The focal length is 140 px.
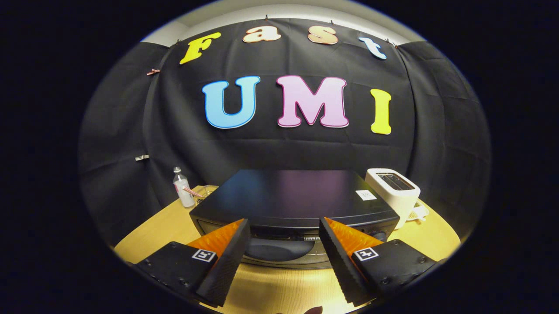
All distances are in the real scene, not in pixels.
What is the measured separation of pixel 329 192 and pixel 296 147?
1.513 feet

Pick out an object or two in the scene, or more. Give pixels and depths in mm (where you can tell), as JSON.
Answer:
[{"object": "small wire rack", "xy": [205, 192]}, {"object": "clear plastic bottle", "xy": [183, 189]}, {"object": "tabletop", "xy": [270, 288]}, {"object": "small white label", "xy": [366, 194], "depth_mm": 218}, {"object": "toaster oven", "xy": [293, 198], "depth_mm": 227}, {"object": "white slot toaster", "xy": [393, 189], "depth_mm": 282}]

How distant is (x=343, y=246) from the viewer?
8.1 centimetres

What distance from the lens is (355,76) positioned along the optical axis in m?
0.56

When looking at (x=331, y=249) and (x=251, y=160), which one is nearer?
(x=331, y=249)

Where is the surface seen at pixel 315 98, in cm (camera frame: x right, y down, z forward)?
(15.4, -35.2, 61.1)

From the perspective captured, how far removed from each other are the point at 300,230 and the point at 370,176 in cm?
35.9

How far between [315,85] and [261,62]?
32.0cm

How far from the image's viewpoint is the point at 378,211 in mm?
168

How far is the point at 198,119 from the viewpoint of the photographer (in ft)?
2.12

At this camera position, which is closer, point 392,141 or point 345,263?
point 345,263

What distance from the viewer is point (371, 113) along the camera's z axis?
61.6 centimetres

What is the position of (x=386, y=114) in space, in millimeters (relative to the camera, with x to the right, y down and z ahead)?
(579, -311, 612)

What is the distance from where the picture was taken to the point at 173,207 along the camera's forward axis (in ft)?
1.46

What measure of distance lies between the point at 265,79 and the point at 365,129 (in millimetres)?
587

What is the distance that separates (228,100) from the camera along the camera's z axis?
0.62 metres

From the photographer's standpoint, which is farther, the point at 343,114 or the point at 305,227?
the point at 343,114

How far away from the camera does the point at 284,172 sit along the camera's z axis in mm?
350
